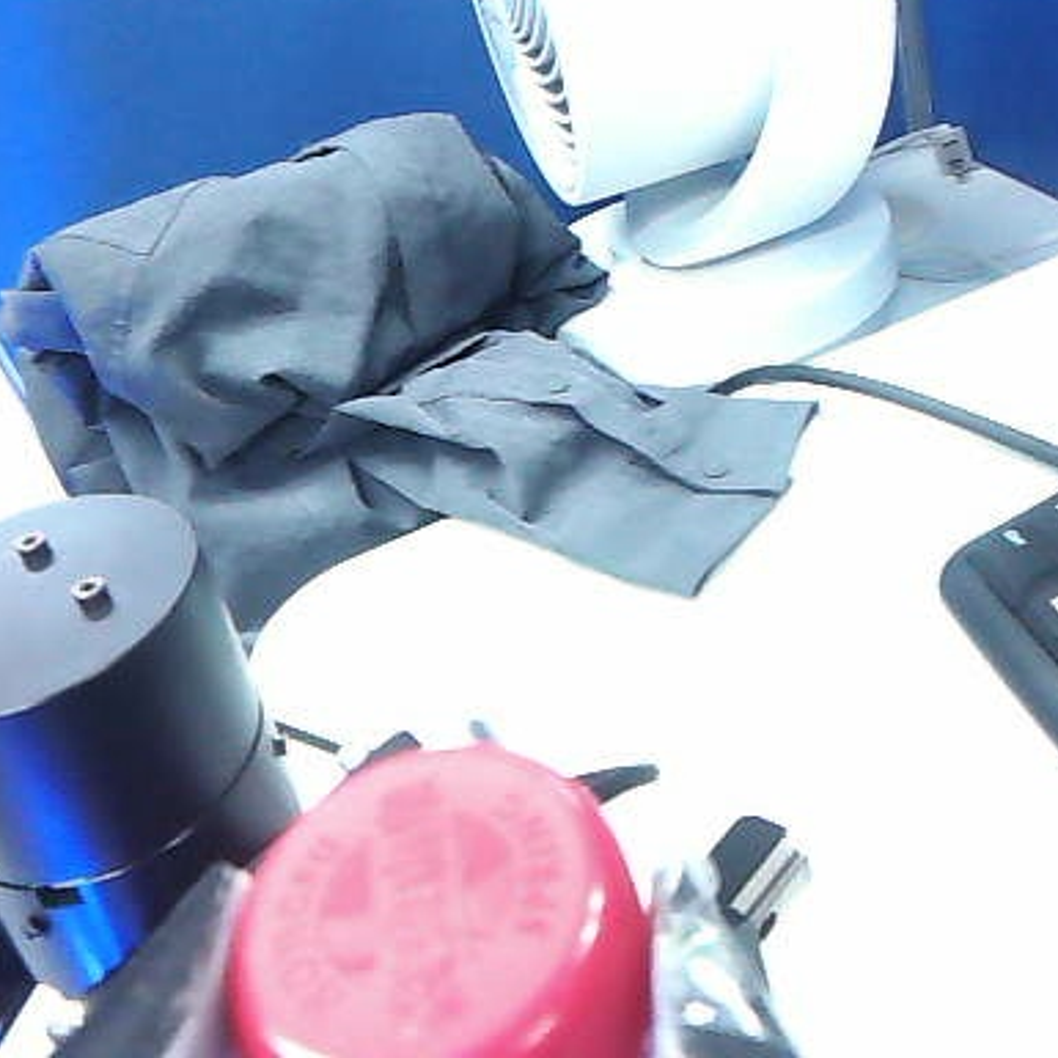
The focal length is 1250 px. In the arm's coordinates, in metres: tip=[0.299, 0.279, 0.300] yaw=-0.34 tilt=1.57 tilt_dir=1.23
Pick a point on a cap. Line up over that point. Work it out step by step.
Cap: pixel (443, 908)
Going straight down, the gripper lands at: (448, 880)
Offset right in the image ≈ 0.002 m
Offset up in the image ≈ -0.006 m
Image right, in the arm's axes = (cos(yaw), sin(yaw)) = (cos(-0.34), sin(-0.34)) = (0.943, -0.333)
Image up, in the arm's axes = (-sin(yaw), cos(yaw)) = (0.333, 0.943)
Move = offset right × image right + offset up × image up = 0.002 × (0.943, -0.333) + (-0.006) × (0.333, 0.943) = (0.000, -0.006) m
New position = tip + move = (0.299, 0.279) + (0.000, -0.006) = (0.299, 0.273) m
Distance to move = √(0.000² + (-0.006)²) = 0.006 m
Already lined up (within 0.02 m)? 0.006 < 0.02, so yes
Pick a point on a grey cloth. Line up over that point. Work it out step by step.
Grey cloth: pixel (361, 347)
Going straight down, the gripper lands at: (448, 880)
Offset right in the image ≈ -0.125 m
Offset up in the image ≈ 0.395 m
Image right, in the arm's axes = (cos(yaw), sin(yaw)) = (cos(-0.34), sin(-0.34)) = (0.943, -0.333)
Image up, in the arm's axes = (-sin(yaw), cos(yaw)) = (0.333, 0.943)
Move = offset right × image right + offset up × image up = -0.125 × (0.943, -0.333) + 0.395 × (0.333, 0.943) = (0.014, 0.414) m
New position = tip + move = (0.299, 0.279) + (0.014, 0.414) = (0.313, 0.693) m
Distance to move = √(0.014² + 0.414²) = 0.414 m
Already lined up (within 0.02 m)? 0.414 ≥ 0.02, so no
